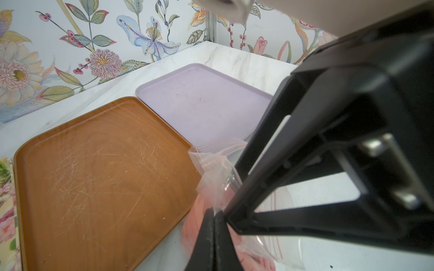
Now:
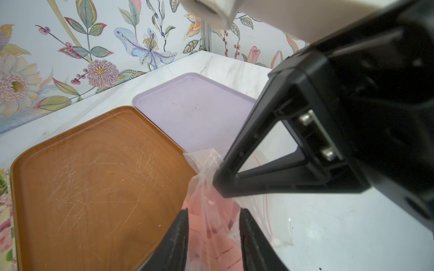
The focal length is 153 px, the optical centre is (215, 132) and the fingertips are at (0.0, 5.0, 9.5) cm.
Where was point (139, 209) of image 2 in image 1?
[143, 201]
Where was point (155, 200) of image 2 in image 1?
[159, 192]
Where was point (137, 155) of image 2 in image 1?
[140, 146]
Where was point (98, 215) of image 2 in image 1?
[102, 206]
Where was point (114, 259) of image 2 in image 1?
[118, 251]
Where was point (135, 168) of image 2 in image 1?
[138, 160]
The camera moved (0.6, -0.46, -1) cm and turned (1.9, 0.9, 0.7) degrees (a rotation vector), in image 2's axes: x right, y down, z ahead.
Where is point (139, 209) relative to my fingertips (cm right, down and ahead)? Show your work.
Same point in image 1: (143, 201)
Lens distortion: small
With the camera's turn undone = (143, 201) rotated by (-1.9, -0.9, -0.7) degrees = (140, 209)
Disparity in x = 140 − 139 = 1 px, too small to triangulate
Depth ≈ 21.7 cm
Right of the camera ≈ -10.7 cm
Down from the camera ≈ 10.3 cm
Offset = (right, down, depth) − fingertips = (-10.7, 10.3, 21.7) − (0.0, 5.0, 9.5) = (-10.7, 5.3, 12.2) cm
If I closed now, would that point be between the fingertips? no
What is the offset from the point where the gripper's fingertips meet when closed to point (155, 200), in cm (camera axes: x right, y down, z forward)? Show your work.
Same point in image 1: (159, 192)
Lens distortion: small
With the camera's turn undone = (159, 192) rotated by (-1.9, -0.9, -0.7) degrees = (156, 199)
Disparity in x = 156 − 155 = 1 px, too small to triangulate
Depth ≈ 22.5 cm
Right of the camera ≈ -8.8 cm
Down from the camera ≈ 9.5 cm
Offset = (right, down, depth) − fingertips = (-8.8, 9.5, 22.5) − (0.0, 5.0, 9.5) = (-8.8, 4.5, 13.0) cm
If I closed now, would that point be between the fingertips? no
